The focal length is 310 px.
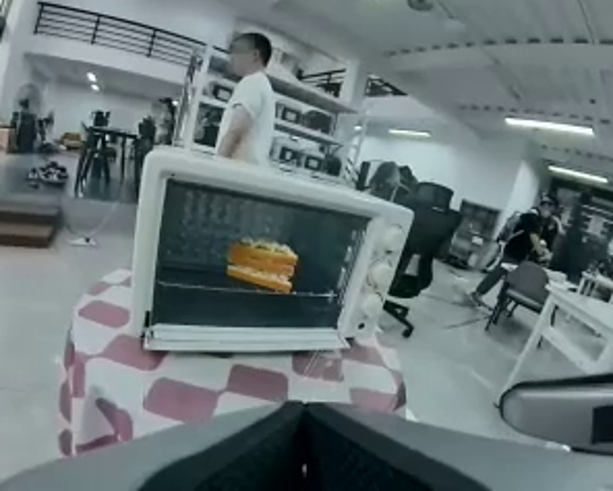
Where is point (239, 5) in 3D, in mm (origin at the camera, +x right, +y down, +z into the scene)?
(-694, -2535, 2772)

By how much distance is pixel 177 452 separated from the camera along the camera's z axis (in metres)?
0.07

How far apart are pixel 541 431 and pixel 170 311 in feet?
1.45

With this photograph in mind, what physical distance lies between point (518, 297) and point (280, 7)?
3.83 meters

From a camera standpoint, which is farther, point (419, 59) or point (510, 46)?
point (419, 59)

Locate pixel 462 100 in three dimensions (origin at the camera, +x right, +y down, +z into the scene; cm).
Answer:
(246.8, -228.2, 439.3)

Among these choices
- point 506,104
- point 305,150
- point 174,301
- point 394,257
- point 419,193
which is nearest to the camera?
point 174,301

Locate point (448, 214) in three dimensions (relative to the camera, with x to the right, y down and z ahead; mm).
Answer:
(951, -209, 1993)

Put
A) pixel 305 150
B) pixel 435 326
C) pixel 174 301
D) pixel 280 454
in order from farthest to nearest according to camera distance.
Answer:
1. pixel 305 150
2. pixel 435 326
3. pixel 174 301
4. pixel 280 454

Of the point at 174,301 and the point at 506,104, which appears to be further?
the point at 506,104

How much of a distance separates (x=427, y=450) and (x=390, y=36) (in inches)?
168.01

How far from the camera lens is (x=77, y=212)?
2968mm

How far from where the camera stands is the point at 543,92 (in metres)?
3.20

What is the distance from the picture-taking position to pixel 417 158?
17.004 feet

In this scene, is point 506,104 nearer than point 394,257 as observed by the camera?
No

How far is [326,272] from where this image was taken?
1.841ft

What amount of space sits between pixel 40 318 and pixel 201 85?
218.1 cm

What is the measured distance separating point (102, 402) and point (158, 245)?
0.694 ft

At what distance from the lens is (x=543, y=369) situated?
2203 millimetres

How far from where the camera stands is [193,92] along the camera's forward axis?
252.5 centimetres

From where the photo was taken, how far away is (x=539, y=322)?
148.4cm

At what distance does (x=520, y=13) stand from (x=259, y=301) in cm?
327.6

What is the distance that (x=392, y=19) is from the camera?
9.568ft
